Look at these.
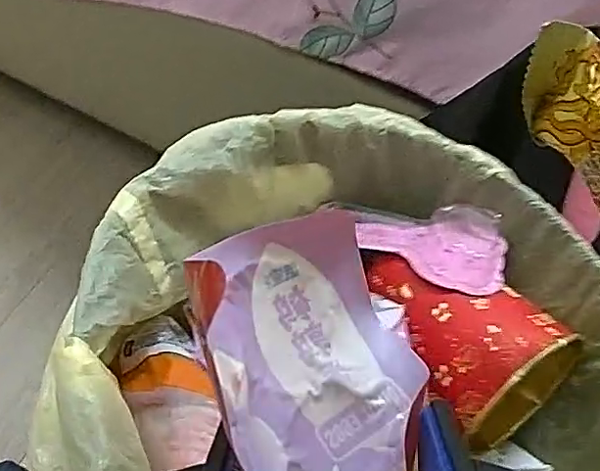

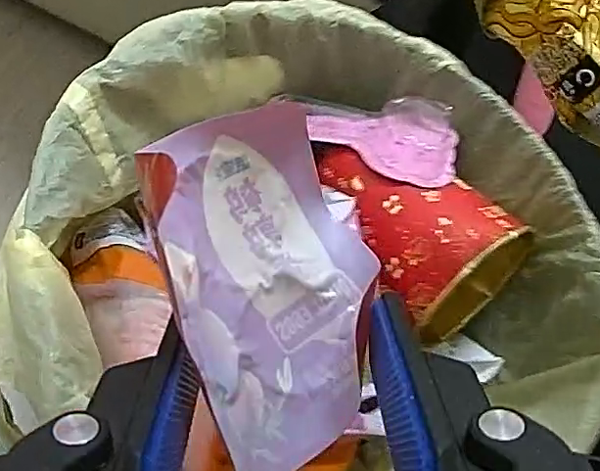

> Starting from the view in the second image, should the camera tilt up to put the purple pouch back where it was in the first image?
yes
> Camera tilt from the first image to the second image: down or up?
down
